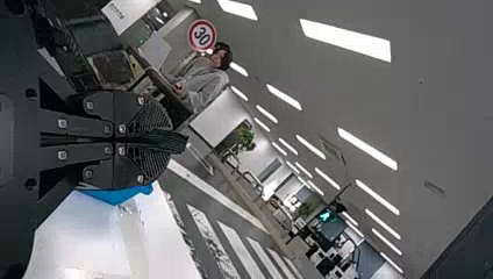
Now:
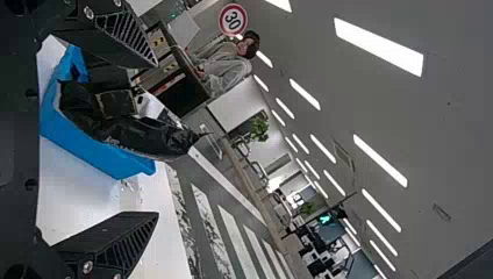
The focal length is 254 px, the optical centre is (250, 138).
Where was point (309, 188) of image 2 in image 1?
[304, 189]
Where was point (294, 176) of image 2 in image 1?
[287, 179]
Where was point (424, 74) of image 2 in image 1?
[394, 60]
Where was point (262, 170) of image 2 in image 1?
[255, 179]
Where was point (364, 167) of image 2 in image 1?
[353, 158]
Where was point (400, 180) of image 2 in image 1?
[390, 165]
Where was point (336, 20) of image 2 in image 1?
[302, 21]
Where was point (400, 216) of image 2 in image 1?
[396, 200]
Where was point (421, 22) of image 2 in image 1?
[381, 11]
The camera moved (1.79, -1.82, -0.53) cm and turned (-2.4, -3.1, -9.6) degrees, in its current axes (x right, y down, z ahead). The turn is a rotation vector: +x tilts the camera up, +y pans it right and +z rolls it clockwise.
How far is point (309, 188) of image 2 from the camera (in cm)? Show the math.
Same point in image 1: (304, 189)
Lens distortion: small
Corrected for the turn = (304, 189) rotated by (2.4, 3.1, 9.6) degrees = (310, 188)
Shift in x = 310 − 309 = 1 px, too small to triangulate
Depth by eye ≈ 757.6 cm
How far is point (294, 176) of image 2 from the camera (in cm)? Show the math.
Same point in image 1: (287, 179)
Lens distortion: small
Corrected for the turn = (287, 179) rotated by (2.4, 3.1, 9.6) degrees = (294, 175)
Shift in y = 175 − 176 = -1 px, too small to triangulate
Depth by eye ≈ 758.1 cm
